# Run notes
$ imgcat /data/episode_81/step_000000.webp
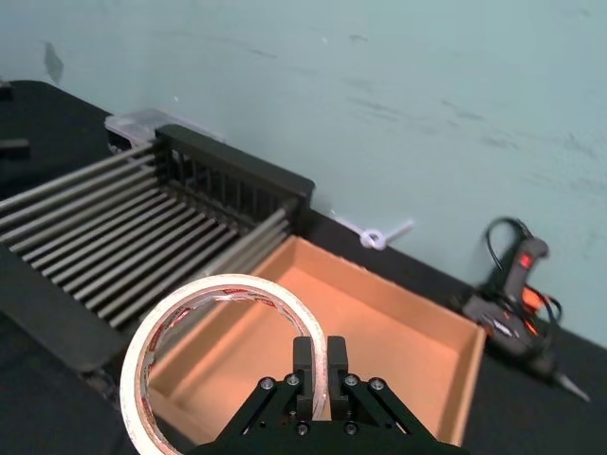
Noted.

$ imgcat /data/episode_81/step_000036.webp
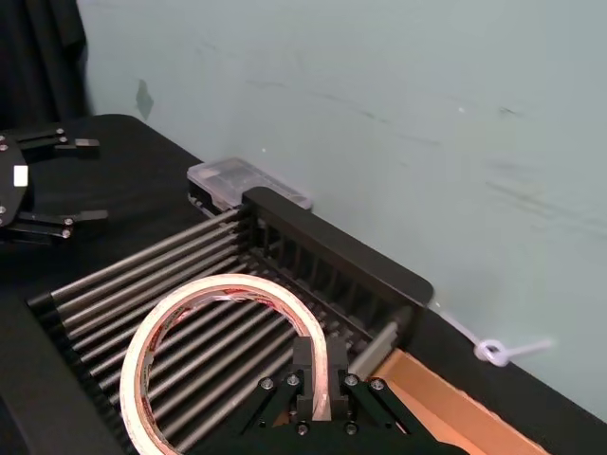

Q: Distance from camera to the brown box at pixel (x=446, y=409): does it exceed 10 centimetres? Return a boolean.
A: True
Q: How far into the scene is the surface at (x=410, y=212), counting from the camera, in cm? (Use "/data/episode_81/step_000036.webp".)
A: 38.6
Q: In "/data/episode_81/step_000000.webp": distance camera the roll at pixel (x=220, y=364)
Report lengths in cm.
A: 31.0
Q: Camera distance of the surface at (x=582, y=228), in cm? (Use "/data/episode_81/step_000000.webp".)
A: 33.1
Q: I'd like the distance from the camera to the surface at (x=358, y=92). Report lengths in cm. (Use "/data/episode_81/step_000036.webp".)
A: 38.1
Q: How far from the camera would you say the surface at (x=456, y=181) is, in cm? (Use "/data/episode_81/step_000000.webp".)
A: 37.6
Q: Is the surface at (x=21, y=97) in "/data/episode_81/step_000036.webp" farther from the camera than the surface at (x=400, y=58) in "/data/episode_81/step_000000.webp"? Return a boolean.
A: True
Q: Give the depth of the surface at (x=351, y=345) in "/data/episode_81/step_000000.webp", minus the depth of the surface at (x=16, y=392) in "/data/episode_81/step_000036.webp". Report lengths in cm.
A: 13.9
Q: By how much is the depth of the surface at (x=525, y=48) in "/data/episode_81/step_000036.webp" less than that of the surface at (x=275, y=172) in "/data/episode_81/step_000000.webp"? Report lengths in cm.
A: 12.9
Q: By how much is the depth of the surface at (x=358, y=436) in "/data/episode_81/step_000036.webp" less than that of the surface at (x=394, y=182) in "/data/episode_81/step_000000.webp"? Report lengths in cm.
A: 30.3
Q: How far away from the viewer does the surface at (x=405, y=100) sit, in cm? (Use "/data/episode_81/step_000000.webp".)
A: 36.9
